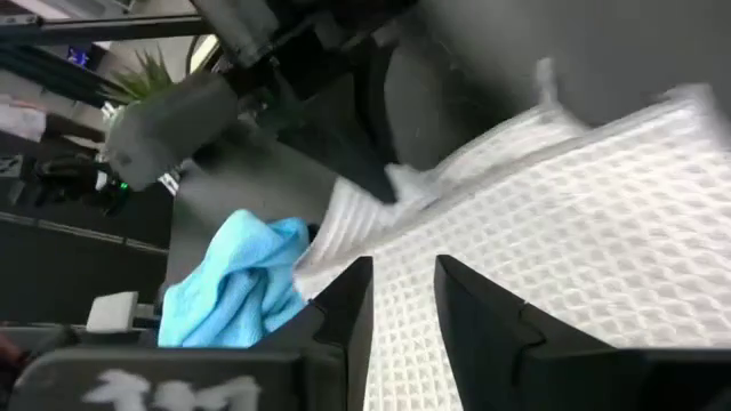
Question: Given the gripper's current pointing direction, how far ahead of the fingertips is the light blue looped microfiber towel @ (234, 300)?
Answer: 12.5 cm from the fingertips.

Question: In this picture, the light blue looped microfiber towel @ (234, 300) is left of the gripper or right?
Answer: That's left.

